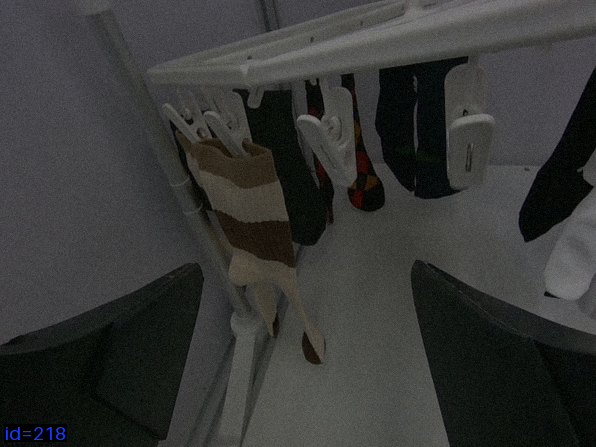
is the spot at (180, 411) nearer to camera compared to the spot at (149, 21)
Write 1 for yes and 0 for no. 0
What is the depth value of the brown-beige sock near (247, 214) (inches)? approximately 12.1 in
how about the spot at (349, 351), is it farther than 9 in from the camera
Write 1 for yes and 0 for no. 1
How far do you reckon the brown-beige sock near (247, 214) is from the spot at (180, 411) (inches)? approximately 12.7 in
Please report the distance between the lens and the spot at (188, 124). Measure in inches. approximately 12.6 in
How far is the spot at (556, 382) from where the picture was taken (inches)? approximately 2.4 in
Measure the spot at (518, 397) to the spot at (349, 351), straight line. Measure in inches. approximately 17.8 in
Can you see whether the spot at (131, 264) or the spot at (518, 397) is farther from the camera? the spot at (131, 264)
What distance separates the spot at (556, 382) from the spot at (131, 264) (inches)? approximately 15.8 in
